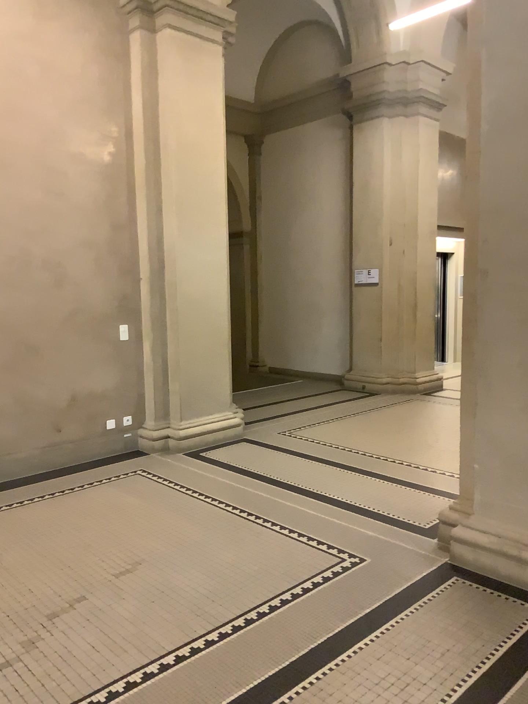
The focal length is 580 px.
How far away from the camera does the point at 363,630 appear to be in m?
2.65

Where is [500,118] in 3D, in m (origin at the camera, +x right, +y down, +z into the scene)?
(1.22, -1.16, 3.01)

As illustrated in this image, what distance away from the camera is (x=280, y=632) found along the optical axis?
265 centimetres

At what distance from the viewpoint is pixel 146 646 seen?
2.55 metres

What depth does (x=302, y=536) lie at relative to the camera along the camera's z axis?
11.9 feet

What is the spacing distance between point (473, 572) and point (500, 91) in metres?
2.55

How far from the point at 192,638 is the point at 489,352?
207 cm

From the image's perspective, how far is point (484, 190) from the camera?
3.09 meters

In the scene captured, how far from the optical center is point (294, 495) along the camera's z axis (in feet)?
14.3

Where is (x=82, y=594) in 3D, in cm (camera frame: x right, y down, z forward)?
(-92, 128, 298)

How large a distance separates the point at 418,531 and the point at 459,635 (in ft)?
3.61

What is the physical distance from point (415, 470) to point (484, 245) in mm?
2326

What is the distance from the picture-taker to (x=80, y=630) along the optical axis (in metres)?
2.67

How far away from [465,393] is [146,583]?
2.02 meters

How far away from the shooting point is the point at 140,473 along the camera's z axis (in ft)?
16.0

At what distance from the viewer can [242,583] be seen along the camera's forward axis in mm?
3078

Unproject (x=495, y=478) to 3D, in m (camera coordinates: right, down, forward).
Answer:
(1.25, 0.72, 3.14)
